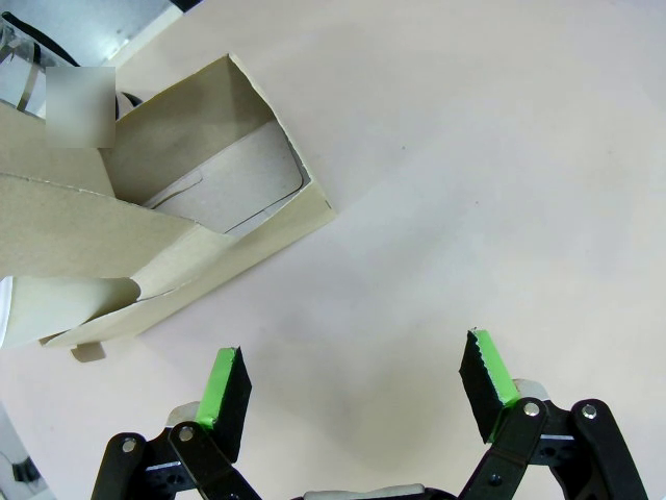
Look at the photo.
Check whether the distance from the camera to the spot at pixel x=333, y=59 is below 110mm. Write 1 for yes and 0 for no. 0
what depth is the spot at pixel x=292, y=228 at Roughly 213mm
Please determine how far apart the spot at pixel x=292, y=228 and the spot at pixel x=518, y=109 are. Roughly 176mm
